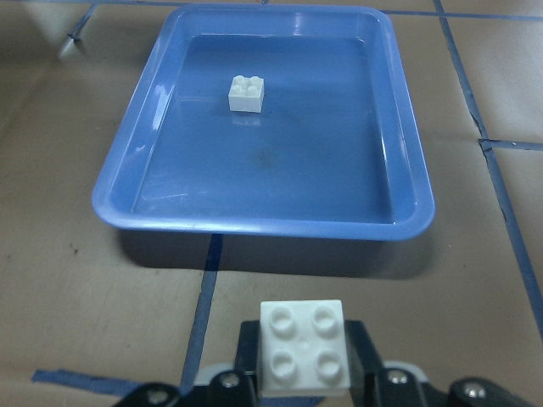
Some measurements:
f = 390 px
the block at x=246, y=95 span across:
3.4 cm.
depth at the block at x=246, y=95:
39.6 cm.
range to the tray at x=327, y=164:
36.4 cm.
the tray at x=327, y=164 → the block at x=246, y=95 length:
11.0 cm.
